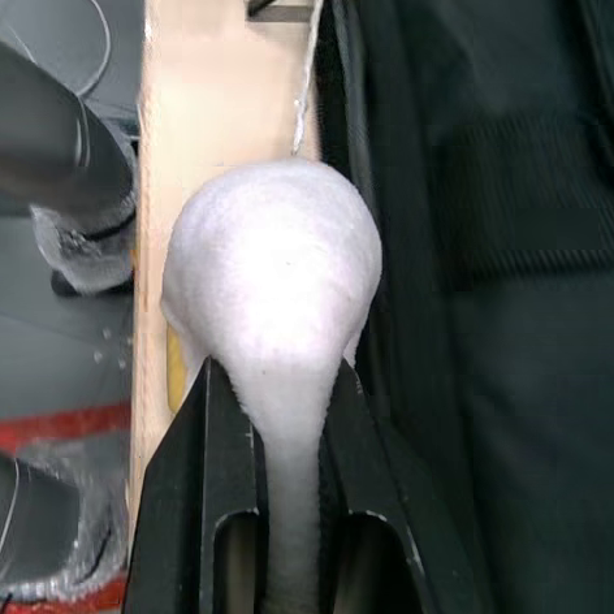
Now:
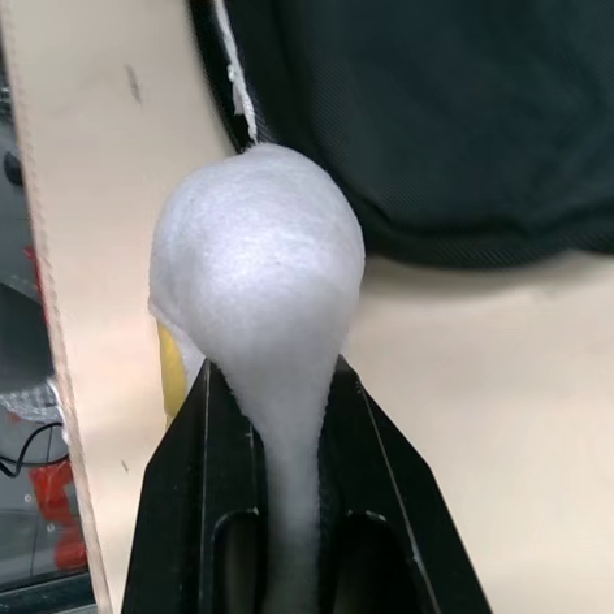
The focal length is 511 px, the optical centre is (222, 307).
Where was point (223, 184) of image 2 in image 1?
moved
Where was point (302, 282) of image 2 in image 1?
moved
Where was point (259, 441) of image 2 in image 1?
on the gripper
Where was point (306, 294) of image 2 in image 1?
moved
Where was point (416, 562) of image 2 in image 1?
on the gripper
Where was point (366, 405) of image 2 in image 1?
on the gripper
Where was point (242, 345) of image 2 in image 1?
moved
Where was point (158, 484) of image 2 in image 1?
on the gripper
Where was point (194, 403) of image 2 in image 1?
on the gripper
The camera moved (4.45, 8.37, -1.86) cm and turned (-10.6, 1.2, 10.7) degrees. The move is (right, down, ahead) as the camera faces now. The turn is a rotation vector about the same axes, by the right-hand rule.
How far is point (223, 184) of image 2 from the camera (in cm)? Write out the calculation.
Same point in image 1: it moved, so can't triangulate
Depth ≈ 7.9 cm
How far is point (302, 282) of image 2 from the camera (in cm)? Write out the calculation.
Same point in image 1: it moved, so can't triangulate
Depth ≈ 6.7 cm
